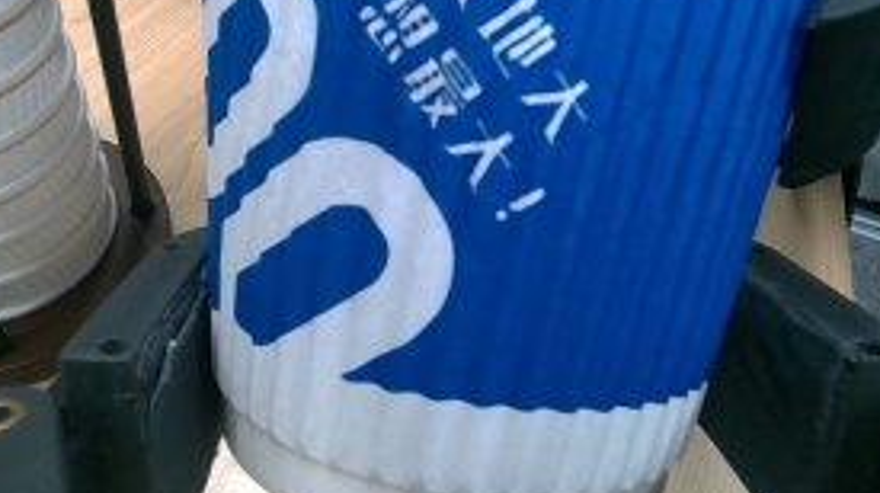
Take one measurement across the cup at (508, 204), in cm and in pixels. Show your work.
Physical size ≈ 5.3 cm
Edges: (209, 204), (763, 204)
Apparent size = 763 - 209 = 554 px
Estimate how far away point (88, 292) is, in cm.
21.6
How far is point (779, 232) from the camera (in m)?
0.277
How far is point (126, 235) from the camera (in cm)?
23.3
